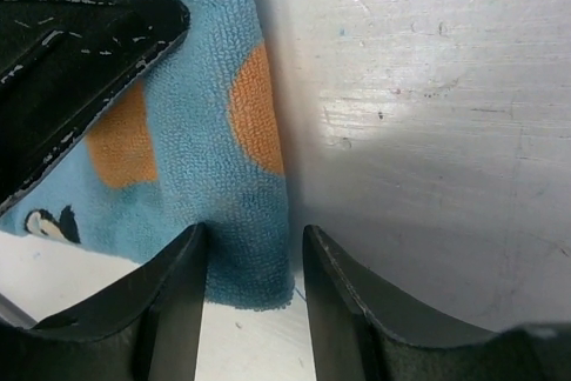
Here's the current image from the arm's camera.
**For alignment with the blue towel at (185, 152), is a left correction of the hand required?**
yes

**Would the hand remain short of the blue towel at (185, 152) following a 3 centimeters forward move along its axis?**
no

